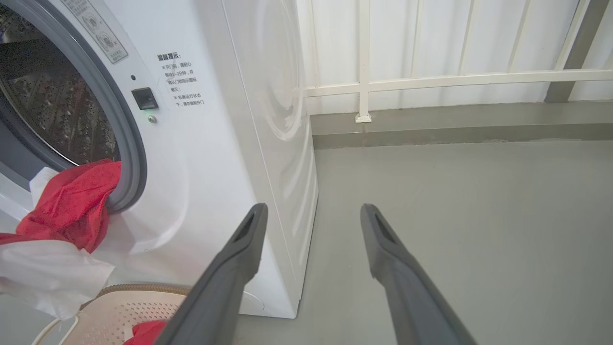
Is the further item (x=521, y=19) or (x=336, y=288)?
(x=521, y=19)

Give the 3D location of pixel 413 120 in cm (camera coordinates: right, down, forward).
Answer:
(51.1, -33.3, 110.2)

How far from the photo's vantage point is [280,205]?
39.7 centimetres

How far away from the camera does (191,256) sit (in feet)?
1.28

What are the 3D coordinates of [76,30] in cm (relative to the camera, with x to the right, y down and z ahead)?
(-22.8, -16.0, 22.1)

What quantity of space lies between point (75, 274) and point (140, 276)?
19.6 cm

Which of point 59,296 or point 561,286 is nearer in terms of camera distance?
point 59,296

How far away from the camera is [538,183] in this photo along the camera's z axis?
761 mm

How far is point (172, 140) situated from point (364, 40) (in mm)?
982

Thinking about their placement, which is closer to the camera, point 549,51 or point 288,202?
point 288,202

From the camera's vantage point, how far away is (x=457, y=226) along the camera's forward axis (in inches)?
26.18

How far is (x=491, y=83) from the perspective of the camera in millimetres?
1000

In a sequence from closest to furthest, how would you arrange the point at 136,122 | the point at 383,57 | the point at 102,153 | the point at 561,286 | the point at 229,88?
the point at 229,88 < the point at 136,122 < the point at 561,286 < the point at 102,153 < the point at 383,57

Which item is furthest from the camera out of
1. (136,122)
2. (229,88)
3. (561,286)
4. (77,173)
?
(561,286)

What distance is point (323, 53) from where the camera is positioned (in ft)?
3.60

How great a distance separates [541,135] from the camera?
95.2cm

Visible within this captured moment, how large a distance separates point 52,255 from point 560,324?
852 mm

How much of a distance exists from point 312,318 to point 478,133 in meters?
1.02

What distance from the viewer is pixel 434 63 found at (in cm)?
104.9

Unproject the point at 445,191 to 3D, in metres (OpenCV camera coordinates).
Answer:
(0.478, 0.000, 0.793)

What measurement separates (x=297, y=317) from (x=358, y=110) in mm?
1044

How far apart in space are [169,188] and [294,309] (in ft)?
1.11

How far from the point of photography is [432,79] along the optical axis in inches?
40.48
